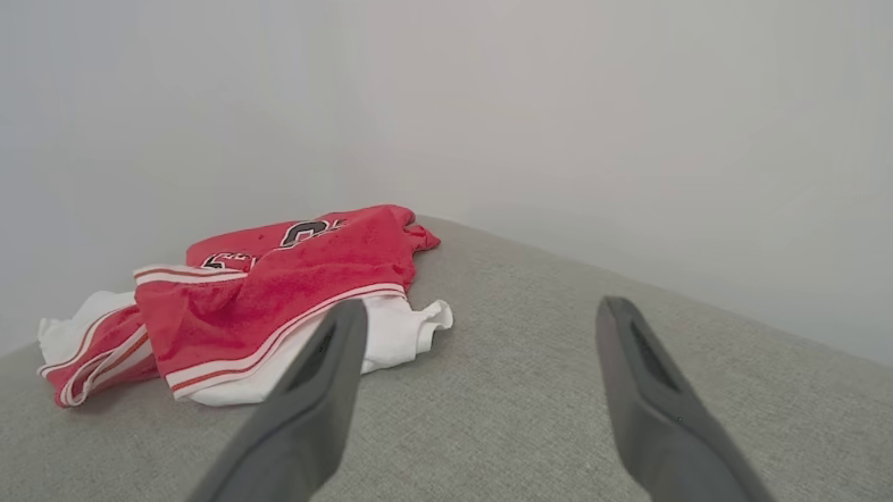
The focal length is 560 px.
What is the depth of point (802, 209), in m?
0.459
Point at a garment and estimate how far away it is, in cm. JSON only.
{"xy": [214, 324], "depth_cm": 35.6}
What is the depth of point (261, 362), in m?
0.346
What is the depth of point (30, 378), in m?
0.376
